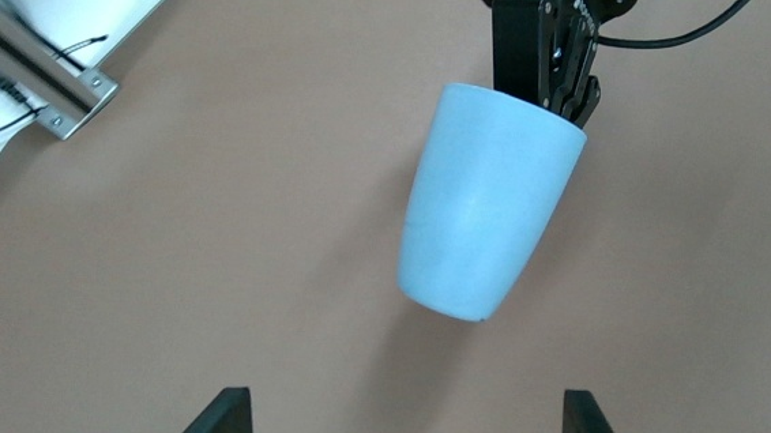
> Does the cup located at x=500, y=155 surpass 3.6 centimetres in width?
yes
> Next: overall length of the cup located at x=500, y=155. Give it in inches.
4.9 inches
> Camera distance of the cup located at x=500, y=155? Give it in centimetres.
28.3 centimetres
